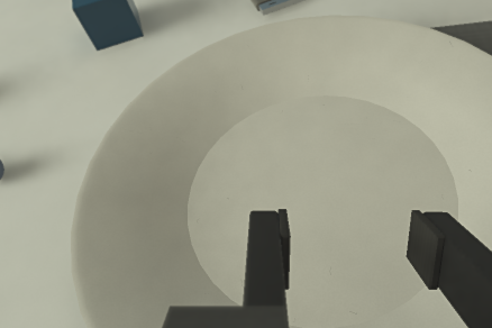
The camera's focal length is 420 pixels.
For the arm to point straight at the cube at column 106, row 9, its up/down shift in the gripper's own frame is 8 cm up.
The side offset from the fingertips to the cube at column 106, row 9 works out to 13 cm to the left.
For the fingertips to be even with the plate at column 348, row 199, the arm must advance 7 cm.
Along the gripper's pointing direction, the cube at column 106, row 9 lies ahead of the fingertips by 19 cm.
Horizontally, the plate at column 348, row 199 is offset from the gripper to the right.
